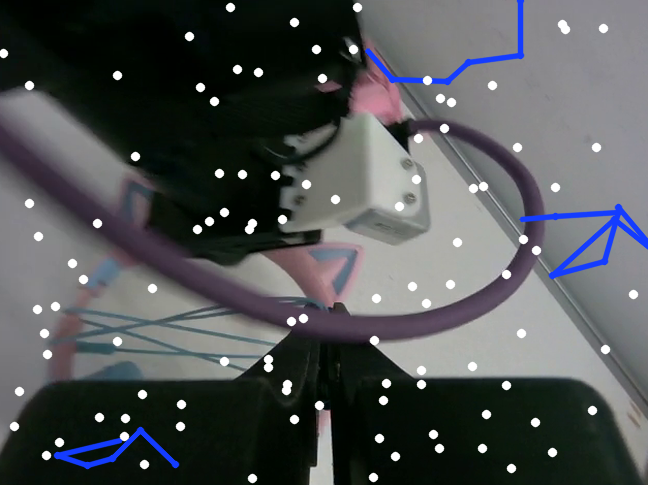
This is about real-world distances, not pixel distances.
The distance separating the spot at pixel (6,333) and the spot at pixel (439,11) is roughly 62 cm.
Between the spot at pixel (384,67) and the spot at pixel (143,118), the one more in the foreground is the spot at pixel (143,118).
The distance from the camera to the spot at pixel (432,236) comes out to 54 cm.
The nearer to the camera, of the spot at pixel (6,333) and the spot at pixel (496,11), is the spot at pixel (6,333).
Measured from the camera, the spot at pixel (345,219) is 19 cm away.
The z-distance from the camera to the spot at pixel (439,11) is 57 cm.
